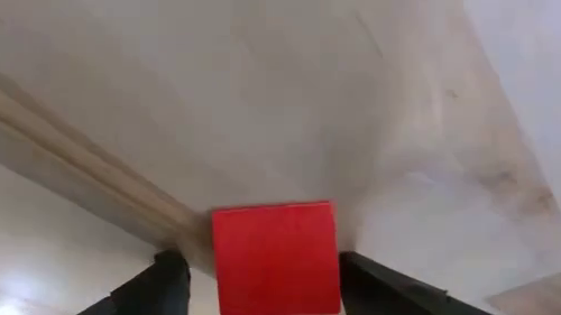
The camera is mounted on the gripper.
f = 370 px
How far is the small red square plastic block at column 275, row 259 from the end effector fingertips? 1.9 centimetres in a straight line.
